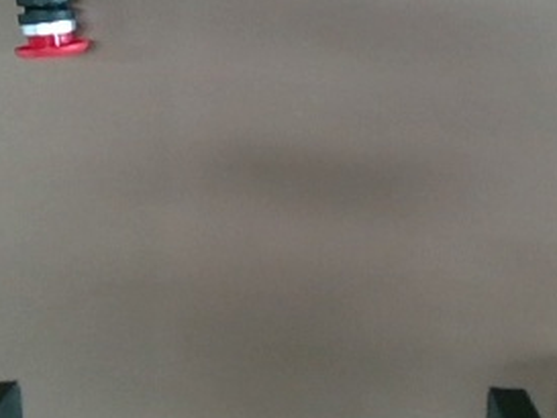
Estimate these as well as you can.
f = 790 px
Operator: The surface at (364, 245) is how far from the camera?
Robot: Maybe 48.7 centimeters.
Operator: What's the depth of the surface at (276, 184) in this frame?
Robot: I'd say 47.3 centimeters.
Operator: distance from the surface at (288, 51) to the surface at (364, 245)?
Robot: Best guess: 12.9 centimeters.
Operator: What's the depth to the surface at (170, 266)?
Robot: Roughly 49.7 centimeters from the viewpoint.
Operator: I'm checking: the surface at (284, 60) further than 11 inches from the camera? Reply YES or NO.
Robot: YES
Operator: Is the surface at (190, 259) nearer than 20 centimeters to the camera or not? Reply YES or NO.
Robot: NO
